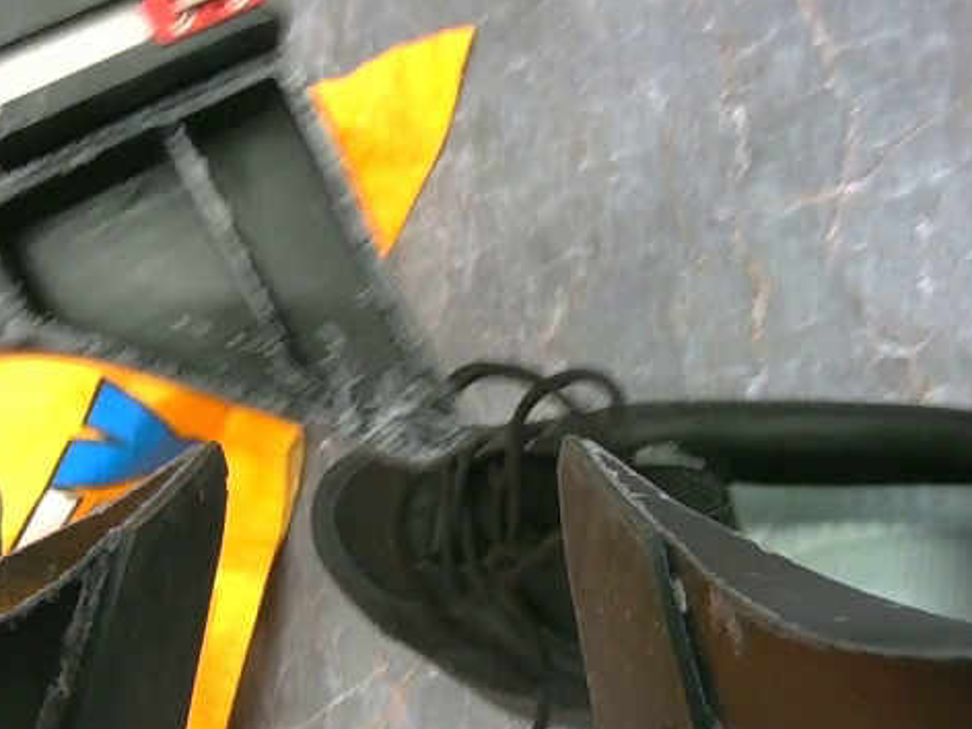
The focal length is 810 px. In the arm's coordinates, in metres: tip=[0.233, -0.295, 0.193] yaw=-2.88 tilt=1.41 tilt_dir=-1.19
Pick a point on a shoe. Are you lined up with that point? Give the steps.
Shoe: pixel (917, 503)
Where the gripper would land, going straight down: (417, 473)
Offset right in the image ≈ 0.072 m
Offset up in the image ≈ 0.012 m (measured parallel to the ground, though from here the point appears below the landing spot)
Image right, in the arm's axes = (cos(yaw), sin(yaw)) = (cos(-2.88), sin(-2.88)) = (-0.966, -0.259)
Image up, in the arm's axes = (-sin(yaw), cos(yaw)) = (0.259, -0.966)
Move = offset right × image right + offset up × image up = 0.072 × (-0.966, -0.259) + 0.012 × (0.259, -0.966) = (-0.066, -0.030) m
New position = tip + move = (0.233, -0.295) + (-0.066, -0.030) = (0.167, -0.325) m
Length of the move = √((-0.066)² + (-0.030)²) = 0.072 m
Lined up (within 0.02 m)? 0.072 ≥ 0.02, so no
